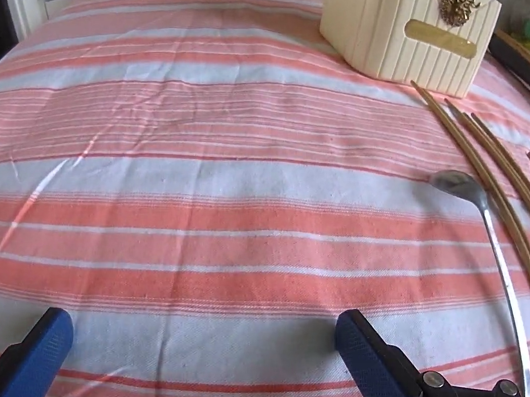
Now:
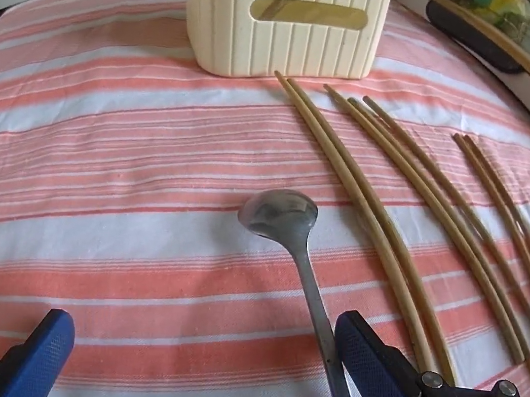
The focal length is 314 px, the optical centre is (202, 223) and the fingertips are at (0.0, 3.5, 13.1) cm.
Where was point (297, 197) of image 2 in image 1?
[464, 176]
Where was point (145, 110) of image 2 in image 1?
[325, 89]
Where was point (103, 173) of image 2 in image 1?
[317, 134]
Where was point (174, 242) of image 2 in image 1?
[393, 198]
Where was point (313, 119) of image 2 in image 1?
[451, 124]
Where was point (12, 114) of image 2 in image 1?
[180, 67]
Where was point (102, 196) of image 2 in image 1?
[323, 152]
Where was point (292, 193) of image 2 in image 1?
[460, 173]
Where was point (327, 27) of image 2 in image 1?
[449, 52]
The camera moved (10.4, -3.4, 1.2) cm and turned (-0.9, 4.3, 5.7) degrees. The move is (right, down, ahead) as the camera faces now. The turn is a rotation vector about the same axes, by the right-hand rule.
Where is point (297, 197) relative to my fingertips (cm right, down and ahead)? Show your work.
Same point in image 1: (464, 176)
Lens distortion: too large to triangulate
Depth ≈ 14.1 cm
Right of the camera = (x - centre x) × depth / focal length = (297 - 202) × 14.1 / 314 = 4.3 cm
Down from the camera = (y - centre y) × depth / focal length = (197 - 223) × 14.1 / 314 = -1.2 cm
Offset = (right, down, depth) - fingertips = (4.3, -1.2, 14.1) - (0.0, 3.5, 13.1) = (4.3, -4.7, 1.0) cm
Between the fingers? no
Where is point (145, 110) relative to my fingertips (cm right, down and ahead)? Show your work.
Same point in image 1: (325, 89)
Lens distortion: too large to triangulate
Depth ≈ 19.6 cm
Right of the camera ≈ -3.8 cm
Down from the camera ≈ -7.5 cm
Offset = (right, down, depth) - fingertips = (-3.8, -7.5, 19.6) - (0.0, 3.5, 13.1) = (-3.8, -11.0, 6.5) cm
Between the fingers? no
